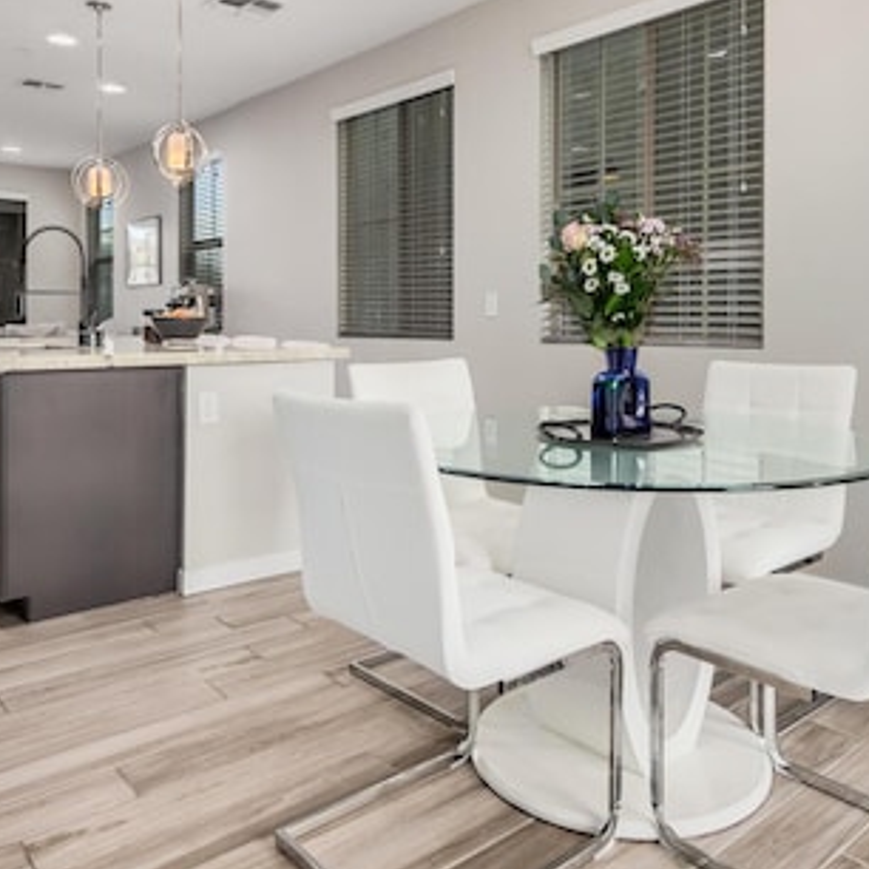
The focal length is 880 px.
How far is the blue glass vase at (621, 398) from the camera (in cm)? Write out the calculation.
Edge pixels: (619, 346), (621, 439)
Physical size ≈ 23.6 cm
Apparent size = √((621 - 619)² + (439 - 346)²) = 93 px
Distance = focal length × physical size / apparent size = 880 × 23.6 / 93 = 223.3 cm
